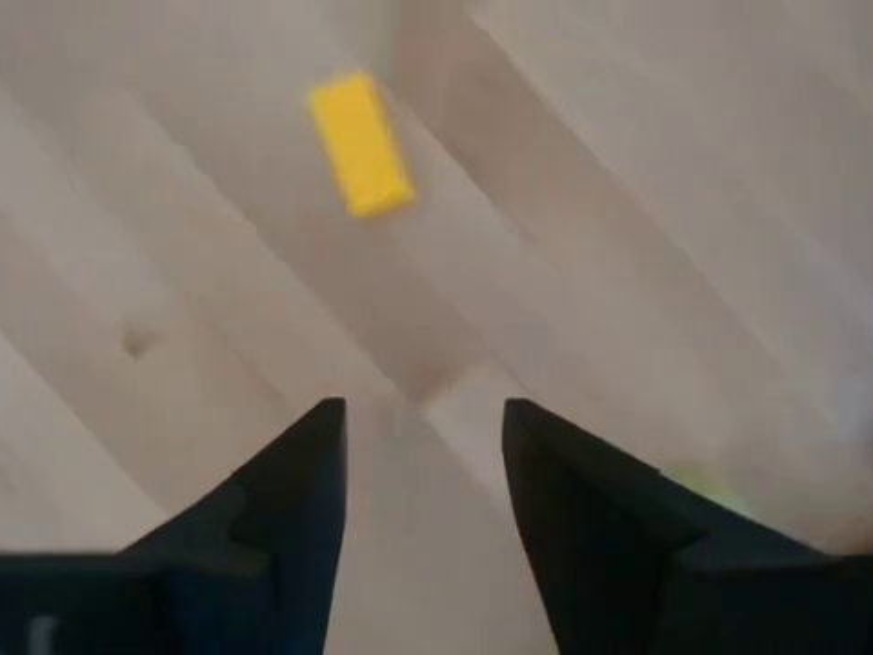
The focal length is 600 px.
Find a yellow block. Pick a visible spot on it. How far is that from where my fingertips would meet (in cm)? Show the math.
Where the fingertips would meet: at (427, 429), depth ≈ 10.9 cm
Yellow block: at (359, 142), depth ≈ 26.6 cm
Forward = object depth - fingertip depth = 26.6 - 10.9 = 15.7 cm
Right of the fingertips ≈ -1.5 cm
Down from the fingertips ≈ -10.2 cm
Straight-line distance = √(forward² + right² + down²) = √(15.7² + (-1.5)² + (-10.2)²) = 18.8 cm
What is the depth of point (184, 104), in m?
0.286
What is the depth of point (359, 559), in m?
0.307
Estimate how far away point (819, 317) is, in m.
0.263
